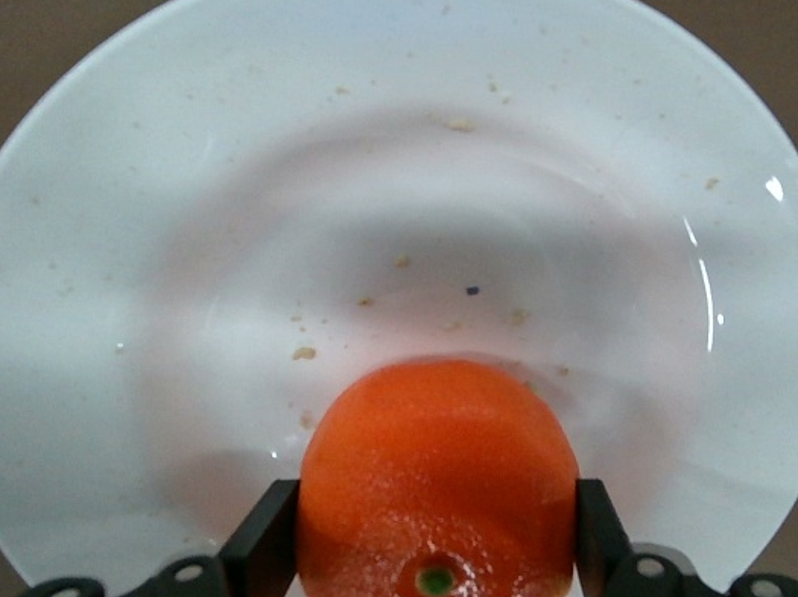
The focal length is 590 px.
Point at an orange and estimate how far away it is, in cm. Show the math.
Pixel: (437, 492)
Edge pixels: (298, 499), (575, 499)
Apparent size = 575 - 298 = 277 px
Physical size: about 6.5 cm
Distance = focal length * physical size / apparent size = 590 * 6.5 / 277 = 13.8 cm
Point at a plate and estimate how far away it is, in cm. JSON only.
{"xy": [440, 107], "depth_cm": 14.2}
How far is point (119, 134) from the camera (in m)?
0.128
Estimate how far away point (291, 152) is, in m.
0.144
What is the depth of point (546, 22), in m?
0.123
